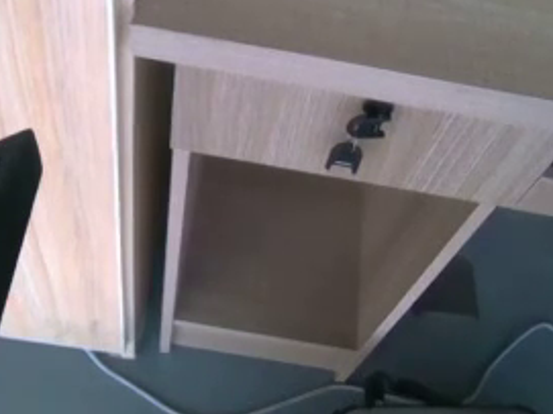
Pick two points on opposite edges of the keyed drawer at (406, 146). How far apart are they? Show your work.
True span ~ 28.5 cm
Opposite edges: (175, 106), (543, 170)
Span in the image = sqrt((543 - 175)**2 + (170 - 106)**2) = 374 px
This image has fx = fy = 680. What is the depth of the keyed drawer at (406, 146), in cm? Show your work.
Distance = focal length * true span / span in the image = 680 * 28.5 / 374 = 51.8 cm
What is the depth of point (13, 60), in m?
0.472
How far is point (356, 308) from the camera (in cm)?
96.8
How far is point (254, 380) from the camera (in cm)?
103.1
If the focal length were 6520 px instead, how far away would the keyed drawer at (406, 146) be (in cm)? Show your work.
Distance = focal length * true span / span in the image = 6520 * 28.5 / 374 = 496.8 cm
